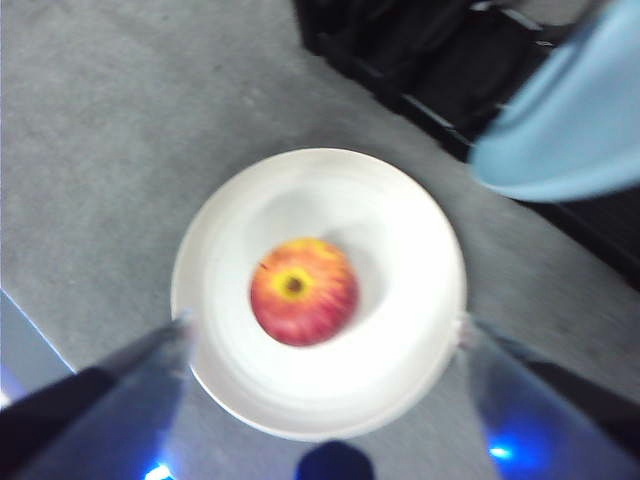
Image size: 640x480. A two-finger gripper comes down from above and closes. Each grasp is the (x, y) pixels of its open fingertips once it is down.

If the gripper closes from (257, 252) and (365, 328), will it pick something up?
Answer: Yes

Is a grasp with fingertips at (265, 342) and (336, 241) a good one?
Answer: Yes

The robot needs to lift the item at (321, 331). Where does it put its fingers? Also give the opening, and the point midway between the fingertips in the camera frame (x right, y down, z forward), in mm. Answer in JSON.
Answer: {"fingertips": [[267, 353], [343, 238]], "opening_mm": 89, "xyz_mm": [-14, 37, 293]}

